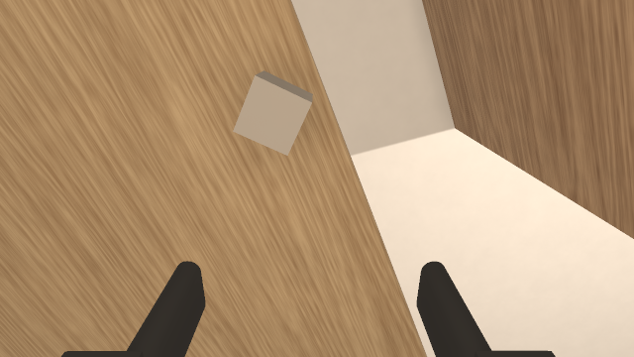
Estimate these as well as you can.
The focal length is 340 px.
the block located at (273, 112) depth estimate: 22.0 centimeters.
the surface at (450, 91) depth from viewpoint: 96.8 centimeters.
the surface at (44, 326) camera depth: 33.4 centimeters.
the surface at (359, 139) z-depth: 106.2 centimeters.
